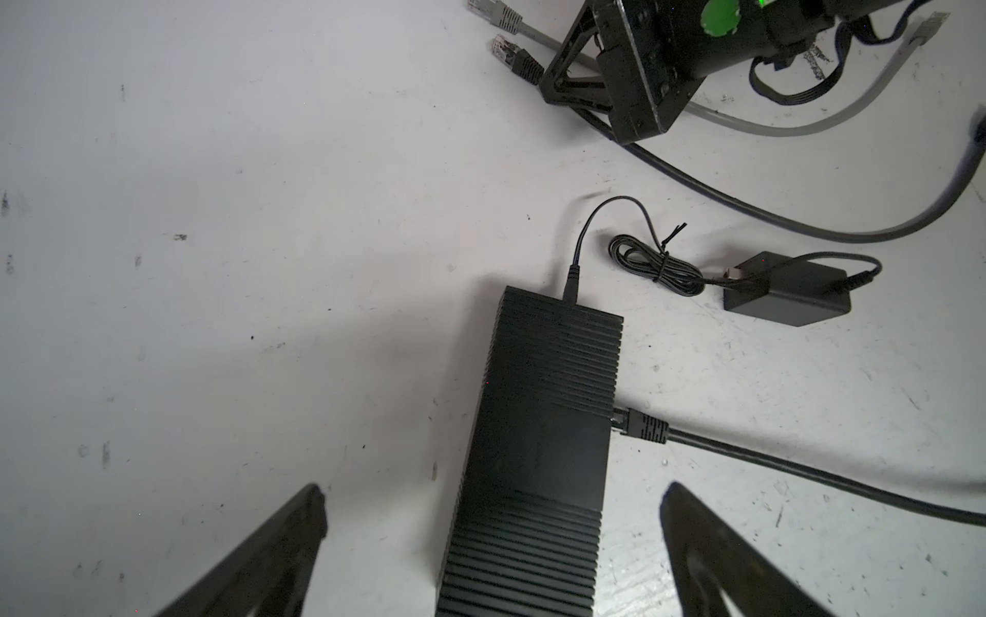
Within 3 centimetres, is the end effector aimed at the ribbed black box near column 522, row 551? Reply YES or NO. NO
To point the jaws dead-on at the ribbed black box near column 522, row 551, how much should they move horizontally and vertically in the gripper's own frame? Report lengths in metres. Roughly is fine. Shift 0.01 metres right and 0.07 metres down.
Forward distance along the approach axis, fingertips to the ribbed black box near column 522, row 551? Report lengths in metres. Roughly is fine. Something like 0.03 metres.
